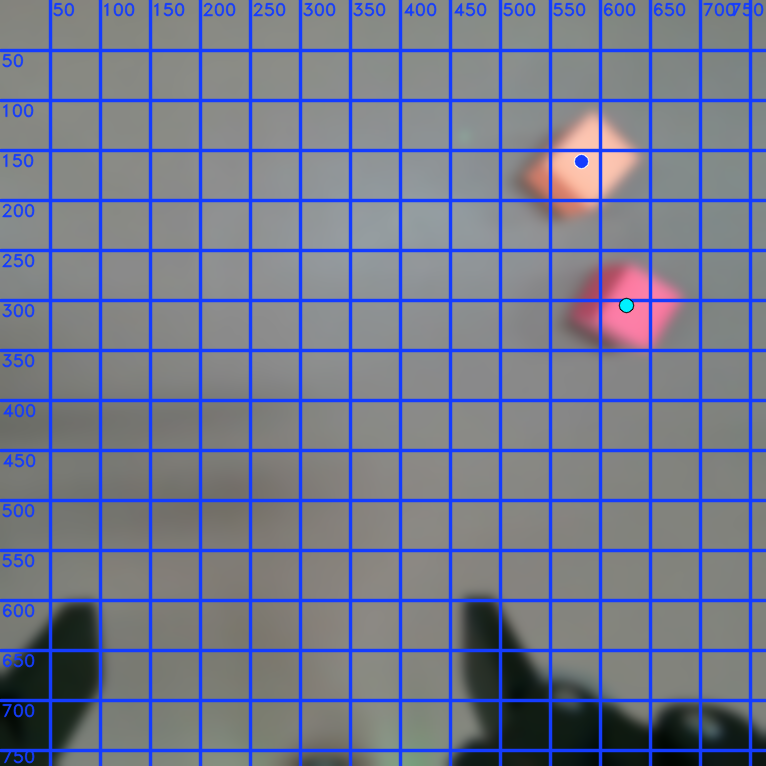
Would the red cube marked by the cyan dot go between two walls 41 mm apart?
no

